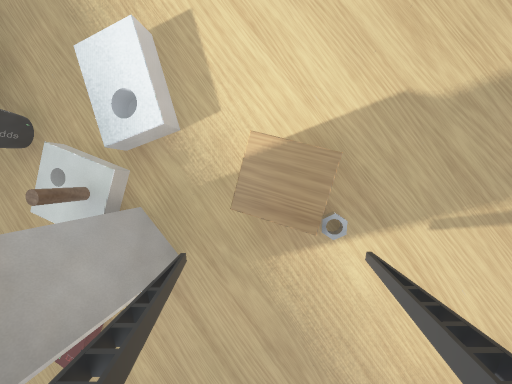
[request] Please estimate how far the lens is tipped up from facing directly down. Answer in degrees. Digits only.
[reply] 11
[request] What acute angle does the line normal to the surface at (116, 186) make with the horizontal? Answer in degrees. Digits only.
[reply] 1
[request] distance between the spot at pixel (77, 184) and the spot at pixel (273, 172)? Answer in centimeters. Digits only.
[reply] 16.8
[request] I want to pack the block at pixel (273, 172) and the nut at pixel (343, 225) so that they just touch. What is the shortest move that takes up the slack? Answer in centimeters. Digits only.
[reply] 0.8
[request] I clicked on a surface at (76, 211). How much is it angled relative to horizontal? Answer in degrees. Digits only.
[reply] 0
